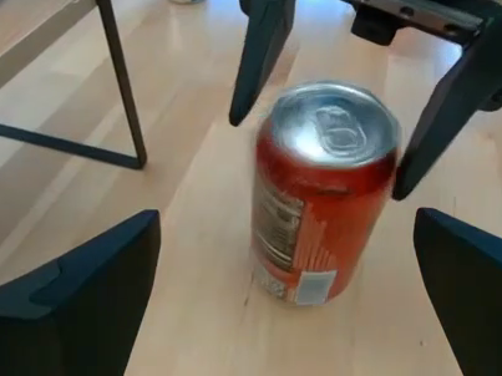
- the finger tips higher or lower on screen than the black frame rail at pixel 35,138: lower
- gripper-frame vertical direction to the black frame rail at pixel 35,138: down
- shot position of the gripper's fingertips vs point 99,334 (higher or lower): higher
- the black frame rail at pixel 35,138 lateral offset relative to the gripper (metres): 0.183 to the left
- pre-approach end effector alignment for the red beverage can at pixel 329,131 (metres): 0.025 to the right / 0.010 up
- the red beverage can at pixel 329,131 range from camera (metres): 0.159
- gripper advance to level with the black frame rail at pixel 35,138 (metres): 0.224
